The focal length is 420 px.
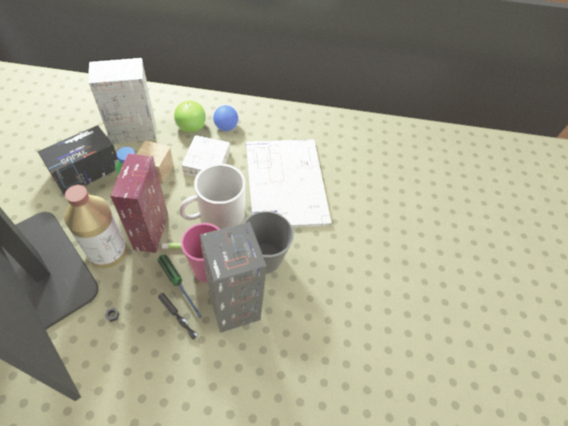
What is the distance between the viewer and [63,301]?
0.672 m

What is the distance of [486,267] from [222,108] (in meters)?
0.612

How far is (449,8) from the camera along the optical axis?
3.094 feet

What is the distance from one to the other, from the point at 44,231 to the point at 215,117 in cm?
40.7

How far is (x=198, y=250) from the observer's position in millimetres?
720

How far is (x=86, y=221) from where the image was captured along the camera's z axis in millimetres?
616

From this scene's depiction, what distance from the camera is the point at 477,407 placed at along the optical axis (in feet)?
2.136

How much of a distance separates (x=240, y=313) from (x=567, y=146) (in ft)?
2.813

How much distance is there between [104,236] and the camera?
65.3 centimetres

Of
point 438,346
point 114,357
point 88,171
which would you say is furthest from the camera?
point 88,171

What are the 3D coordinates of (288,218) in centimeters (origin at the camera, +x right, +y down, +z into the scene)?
(0.9, 1.1, 80.3)

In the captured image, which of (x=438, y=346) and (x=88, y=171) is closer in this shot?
(x=438, y=346)

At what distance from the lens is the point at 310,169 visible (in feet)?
2.878

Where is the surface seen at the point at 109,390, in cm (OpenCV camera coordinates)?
(-26.2, 26.7, 61.3)

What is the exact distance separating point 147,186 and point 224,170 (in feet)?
0.535

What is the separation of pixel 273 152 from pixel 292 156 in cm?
4.1

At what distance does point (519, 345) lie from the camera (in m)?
0.713

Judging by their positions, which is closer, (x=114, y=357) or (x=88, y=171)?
(x=114, y=357)

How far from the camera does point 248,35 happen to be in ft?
3.437

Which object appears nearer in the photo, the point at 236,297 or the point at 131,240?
the point at 236,297

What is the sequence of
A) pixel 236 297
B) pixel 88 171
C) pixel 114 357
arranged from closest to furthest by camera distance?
pixel 236 297
pixel 114 357
pixel 88 171

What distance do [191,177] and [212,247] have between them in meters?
0.349

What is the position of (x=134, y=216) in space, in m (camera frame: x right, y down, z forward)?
(-0.237, 0.005, 0.649)
